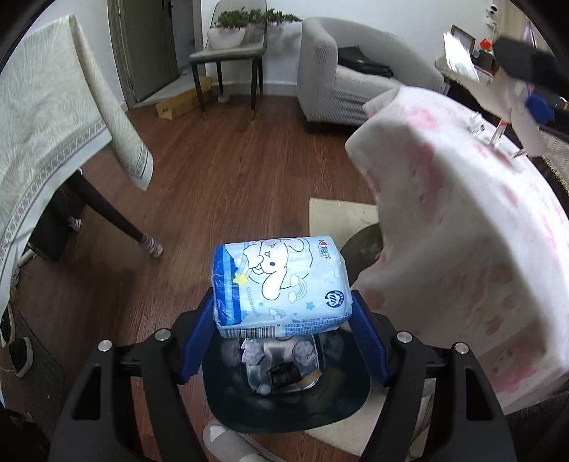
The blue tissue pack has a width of 0.073 meters.
